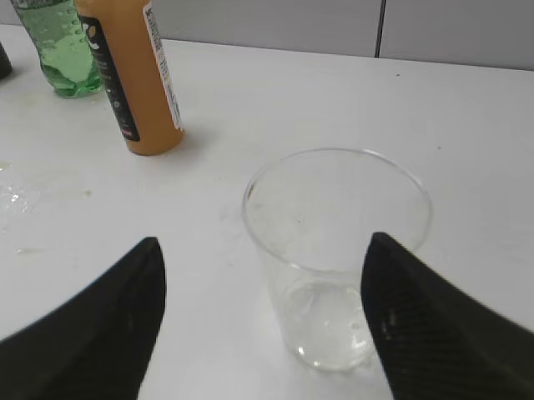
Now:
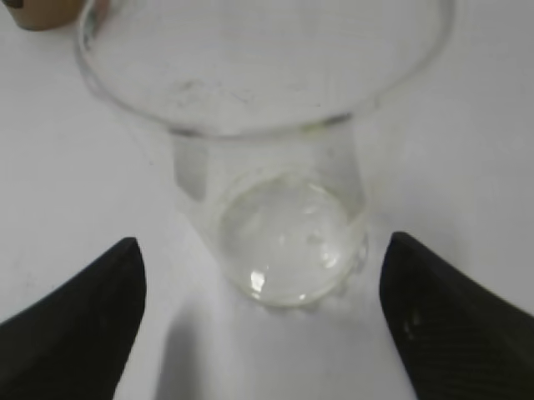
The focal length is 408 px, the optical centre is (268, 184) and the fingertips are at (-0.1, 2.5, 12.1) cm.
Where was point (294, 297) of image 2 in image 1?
[334, 364]
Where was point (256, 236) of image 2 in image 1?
[309, 318]
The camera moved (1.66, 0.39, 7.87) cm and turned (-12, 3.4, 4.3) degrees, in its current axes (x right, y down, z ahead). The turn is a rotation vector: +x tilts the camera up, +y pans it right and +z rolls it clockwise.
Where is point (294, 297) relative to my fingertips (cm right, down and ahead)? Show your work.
Same point in image 1: (334, 364)
Lens distortion: small
With the camera's turn undone = (334, 364) rotated by (12, -3.4, -4.3) degrees = (315, 264)
Shift in y = 264 - 297 = -33 px
Pixels from centre = 264 - 184 = 80 px
Depth = (focal length * move down - pixels from centre * move ahead) / shift = (408 * 0.39 - 80 * 7.87) / (-33) = (159.12 - 629.6) / (-33) = -470.48 / (-33) = 14.3 cm
Right of the camera = (x - centre x) * depth / focal length = (294 - 268) * 14.3 / 408 = 0.9 cm
Down from the camera = (y - centre y) * depth / focal length = (297 - 184) * 14.3 / 408 = 4.0 cm
Offset = (right, down, depth) - fingertips = (0.9, 4.0, 14.3) - (-0.1, 2.5, 12.1) = (1.0, 1.5, 2.2) cm
Between the fingers? no
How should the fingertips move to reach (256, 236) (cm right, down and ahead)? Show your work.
Same point in image 1: (309, 318)
Lens distortion: small
With the camera's turn undone = (309, 318) rotated by (12, -3.4, -4.3) degrees = (290, 226)
Shift in x = 290 - 256 = 34 px
Pixels from centre = 290 - 268 = 22 px
Depth = (focal length * move right - pixels from centre * move ahead) / shift = (408 * 1.66 - 22 * 7.87) / 34 = (677.28 - 173.14) / 34 = 504.14 / 34 = 14.8 cm
Right of the camera = (x - centre x) * depth / focal length = (256 - 268) * 14.8 / 408 = -0.4 cm
Down from the camera = (y - centre y) * depth / focal length = (236 - 184) * 14.8 / 408 = 1.9 cm
Offset = (right, down, depth) - fingertips = (-0.4, 1.9, 14.8) - (-0.1, 2.5, 12.1) = (-0.3, -0.6, 2.7) cm
Between the fingers? no
